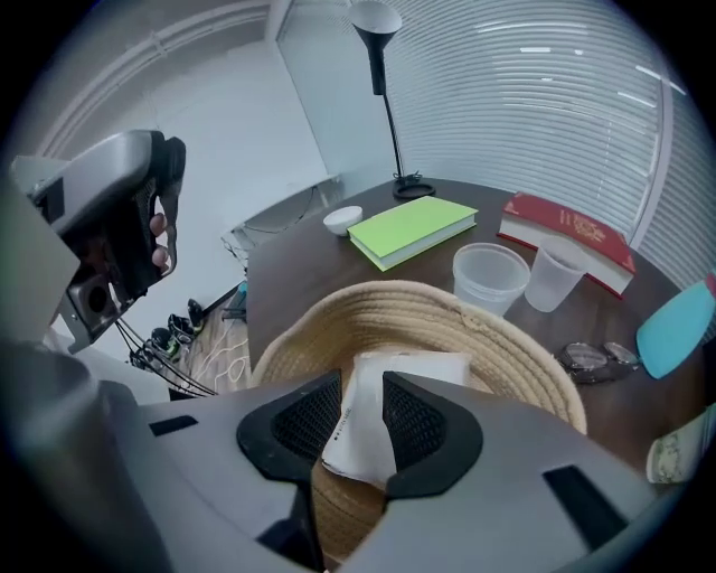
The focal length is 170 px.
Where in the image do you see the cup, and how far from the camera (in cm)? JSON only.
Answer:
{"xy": [490, 275], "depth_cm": 13.9}

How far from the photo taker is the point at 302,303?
0.903ft

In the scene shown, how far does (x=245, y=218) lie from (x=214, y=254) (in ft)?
2.128

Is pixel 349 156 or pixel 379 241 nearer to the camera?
pixel 379 241

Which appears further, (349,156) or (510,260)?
(349,156)

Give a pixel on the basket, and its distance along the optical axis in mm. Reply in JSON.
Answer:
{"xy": [368, 299], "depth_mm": 138}

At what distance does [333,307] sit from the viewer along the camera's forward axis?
0.139m

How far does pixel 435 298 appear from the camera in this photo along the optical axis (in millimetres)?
112

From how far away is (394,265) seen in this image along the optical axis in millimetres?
280

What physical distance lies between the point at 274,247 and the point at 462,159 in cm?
78.6

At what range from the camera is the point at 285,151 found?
51.49 inches

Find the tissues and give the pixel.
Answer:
[371, 412]

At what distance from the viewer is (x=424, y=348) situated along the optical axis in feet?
0.459

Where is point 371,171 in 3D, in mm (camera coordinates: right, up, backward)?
(89, 811, -1044)

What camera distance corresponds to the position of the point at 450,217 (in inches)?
11.48

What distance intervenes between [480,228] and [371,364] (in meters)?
0.346

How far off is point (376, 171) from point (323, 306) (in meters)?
1.194

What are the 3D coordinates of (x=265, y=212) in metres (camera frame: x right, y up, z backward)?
(-0.906, 0.737, -1.440)

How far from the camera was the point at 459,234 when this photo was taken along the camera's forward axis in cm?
29.9

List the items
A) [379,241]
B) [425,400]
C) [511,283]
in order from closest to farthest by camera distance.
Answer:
1. [425,400]
2. [511,283]
3. [379,241]
